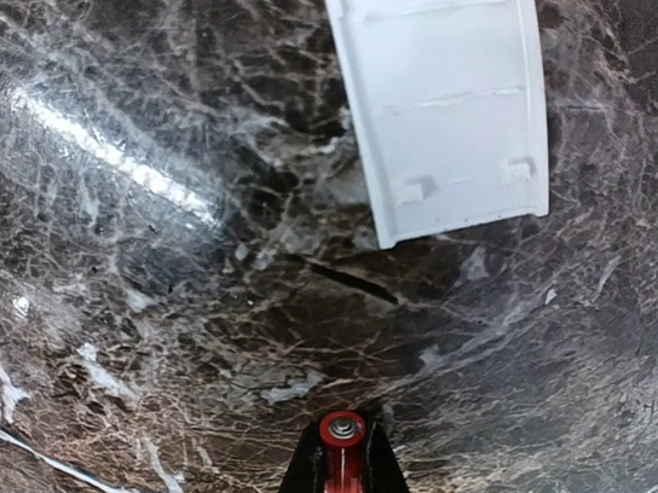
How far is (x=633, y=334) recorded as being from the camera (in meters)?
0.08

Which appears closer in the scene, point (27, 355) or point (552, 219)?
point (552, 219)

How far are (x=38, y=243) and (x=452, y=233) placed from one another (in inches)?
3.18

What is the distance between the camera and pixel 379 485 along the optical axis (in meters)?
0.07

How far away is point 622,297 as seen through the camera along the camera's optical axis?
7.5 centimetres

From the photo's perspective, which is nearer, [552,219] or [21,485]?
[552,219]

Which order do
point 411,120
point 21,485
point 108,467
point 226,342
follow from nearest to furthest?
point 411,120 < point 226,342 < point 108,467 < point 21,485

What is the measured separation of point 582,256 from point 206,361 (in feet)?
0.26

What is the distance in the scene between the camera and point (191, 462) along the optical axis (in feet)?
0.34

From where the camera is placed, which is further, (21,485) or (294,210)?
(21,485)

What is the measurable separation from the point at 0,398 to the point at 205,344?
0.287 ft

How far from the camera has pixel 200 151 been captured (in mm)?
62

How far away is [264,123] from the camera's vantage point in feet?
0.20

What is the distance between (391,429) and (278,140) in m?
0.07

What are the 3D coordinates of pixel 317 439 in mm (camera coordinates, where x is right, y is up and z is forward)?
(-3, -43, 86)

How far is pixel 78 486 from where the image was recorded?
0.12m

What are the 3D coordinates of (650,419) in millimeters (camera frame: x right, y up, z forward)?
(105, -58, 100)

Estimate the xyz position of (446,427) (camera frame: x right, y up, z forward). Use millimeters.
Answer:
(29, -45, 94)

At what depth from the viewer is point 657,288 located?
0.07m

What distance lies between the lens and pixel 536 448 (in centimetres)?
10.2

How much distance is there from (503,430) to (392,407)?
0.03m

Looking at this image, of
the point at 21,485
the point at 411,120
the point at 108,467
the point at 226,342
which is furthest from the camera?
the point at 21,485
